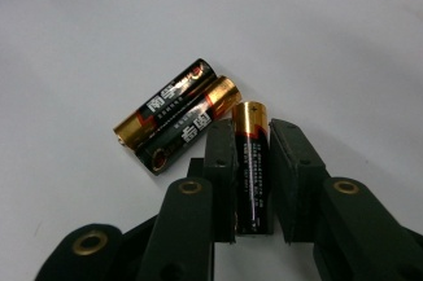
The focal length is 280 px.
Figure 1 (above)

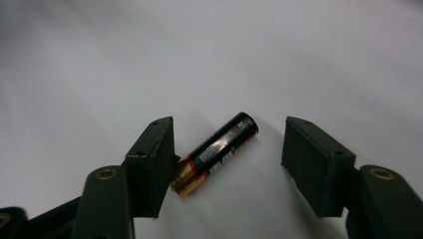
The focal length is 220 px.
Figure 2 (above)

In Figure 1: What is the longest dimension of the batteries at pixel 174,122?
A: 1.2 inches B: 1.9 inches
B
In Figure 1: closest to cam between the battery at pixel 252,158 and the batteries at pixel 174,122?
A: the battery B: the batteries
A
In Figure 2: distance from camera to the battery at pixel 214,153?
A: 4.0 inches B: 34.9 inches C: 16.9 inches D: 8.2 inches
A
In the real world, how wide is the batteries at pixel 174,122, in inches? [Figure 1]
0.4 inches
